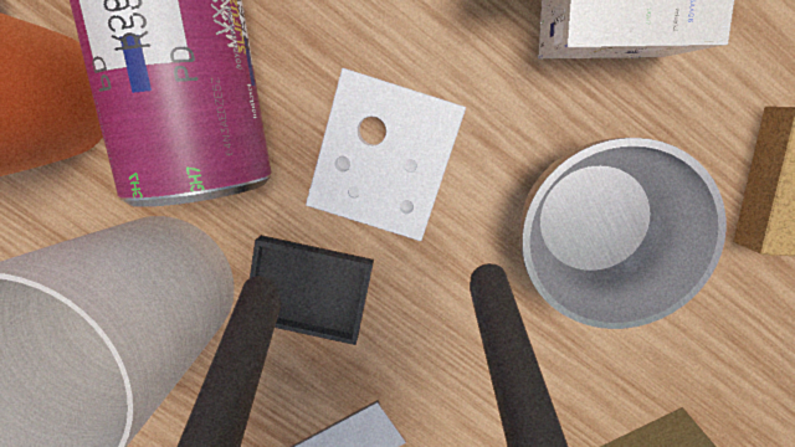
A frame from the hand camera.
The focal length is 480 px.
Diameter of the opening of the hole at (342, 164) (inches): 0.4 in
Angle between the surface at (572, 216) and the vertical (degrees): 90°
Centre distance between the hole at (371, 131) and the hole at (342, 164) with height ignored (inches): 1.0 in
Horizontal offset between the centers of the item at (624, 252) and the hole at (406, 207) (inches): 4.2 in
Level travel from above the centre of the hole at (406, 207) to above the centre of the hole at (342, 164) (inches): 1.7 in
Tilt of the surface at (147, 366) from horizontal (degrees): 88°
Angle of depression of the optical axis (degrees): 76°
